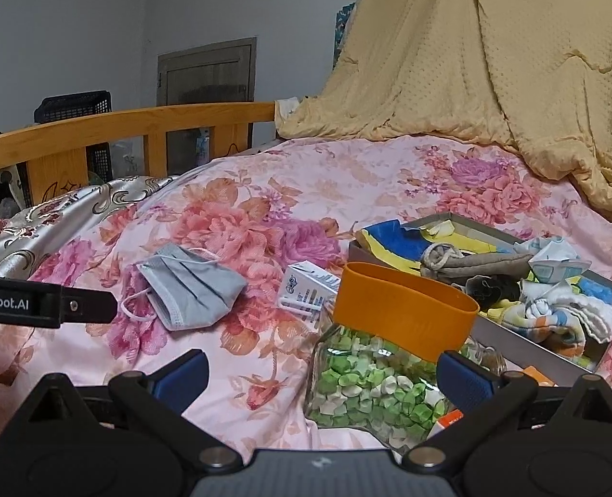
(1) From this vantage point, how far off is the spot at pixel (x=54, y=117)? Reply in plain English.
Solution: 164.8cm or so.
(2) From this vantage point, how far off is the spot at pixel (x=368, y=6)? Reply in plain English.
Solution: 117.7cm or so.
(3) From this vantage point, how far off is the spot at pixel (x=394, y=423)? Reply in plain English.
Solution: 22.1cm or so.
